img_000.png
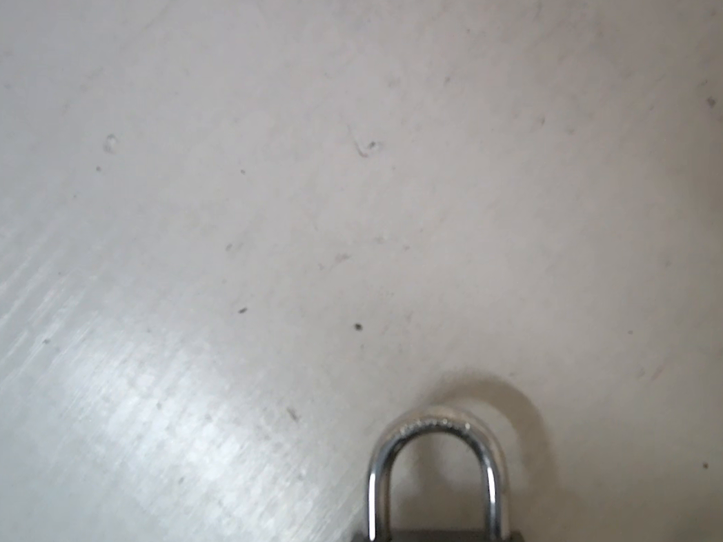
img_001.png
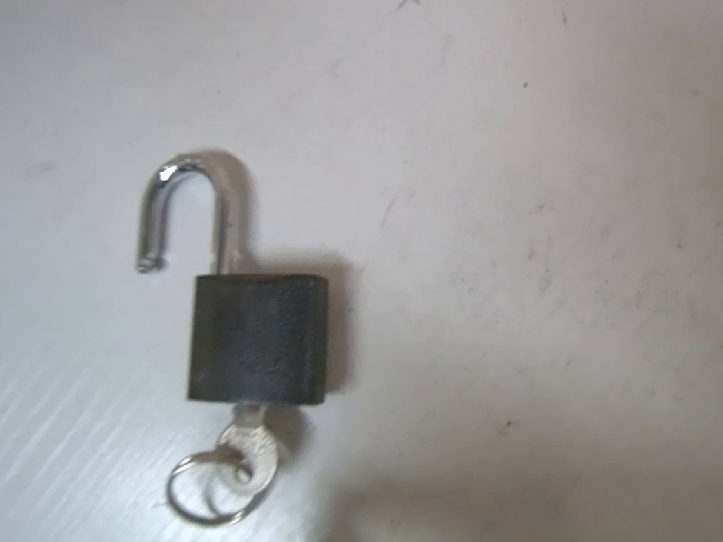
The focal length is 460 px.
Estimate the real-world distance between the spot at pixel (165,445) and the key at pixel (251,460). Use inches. 0.9 inches
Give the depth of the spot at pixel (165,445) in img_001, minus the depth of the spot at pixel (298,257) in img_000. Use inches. 0.9 inches
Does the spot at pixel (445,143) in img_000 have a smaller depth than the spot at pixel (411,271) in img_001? Yes
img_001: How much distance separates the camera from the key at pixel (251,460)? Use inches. 4.7 inches
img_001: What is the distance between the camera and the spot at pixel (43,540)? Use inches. 5.0 inches
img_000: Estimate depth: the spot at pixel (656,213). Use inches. 3.5 inches
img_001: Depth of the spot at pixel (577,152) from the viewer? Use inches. 4.5 inches
